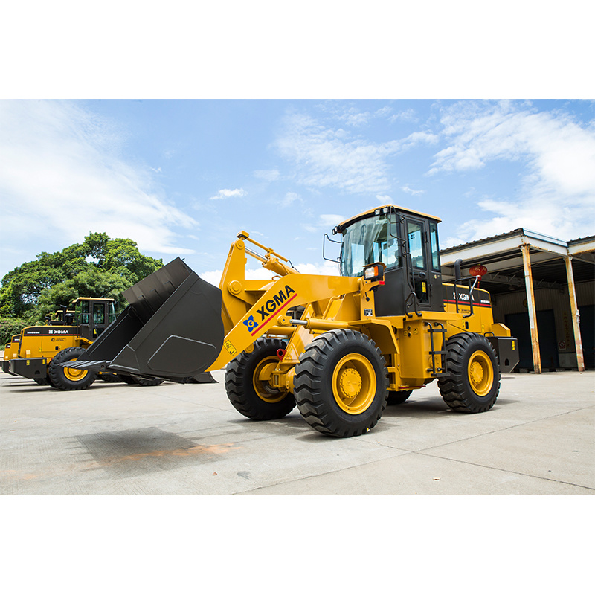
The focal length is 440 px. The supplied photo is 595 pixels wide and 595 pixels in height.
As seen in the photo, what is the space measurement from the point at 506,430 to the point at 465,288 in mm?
3222

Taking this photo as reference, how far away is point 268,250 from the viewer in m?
6.14

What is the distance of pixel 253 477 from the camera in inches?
144

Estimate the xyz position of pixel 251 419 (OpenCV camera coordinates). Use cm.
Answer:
(-71, 186, 662)

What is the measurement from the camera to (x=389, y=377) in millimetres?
6508

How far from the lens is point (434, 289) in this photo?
7152mm

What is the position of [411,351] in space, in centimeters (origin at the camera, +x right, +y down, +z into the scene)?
(173, 82, 661)

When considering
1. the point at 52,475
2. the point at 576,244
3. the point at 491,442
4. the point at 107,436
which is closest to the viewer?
the point at 52,475

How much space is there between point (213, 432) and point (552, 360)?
22659 millimetres

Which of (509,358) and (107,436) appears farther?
(509,358)

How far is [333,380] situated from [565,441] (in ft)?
8.49

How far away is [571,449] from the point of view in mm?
4371

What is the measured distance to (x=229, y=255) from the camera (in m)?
5.76

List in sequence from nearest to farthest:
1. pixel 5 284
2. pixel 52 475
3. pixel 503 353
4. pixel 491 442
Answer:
pixel 52 475 < pixel 491 442 < pixel 503 353 < pixel 5 284

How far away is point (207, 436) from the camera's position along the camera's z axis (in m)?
5.59

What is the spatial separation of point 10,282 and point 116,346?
5173cm

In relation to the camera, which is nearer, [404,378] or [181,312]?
[181,312]

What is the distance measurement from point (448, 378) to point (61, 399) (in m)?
9.60

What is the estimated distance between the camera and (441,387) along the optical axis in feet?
22.4

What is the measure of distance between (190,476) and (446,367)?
433 cm

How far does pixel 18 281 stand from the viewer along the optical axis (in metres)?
43.6

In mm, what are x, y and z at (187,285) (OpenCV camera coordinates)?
(-1120, -117, 4426)

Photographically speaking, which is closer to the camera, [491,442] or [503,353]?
[491,442]
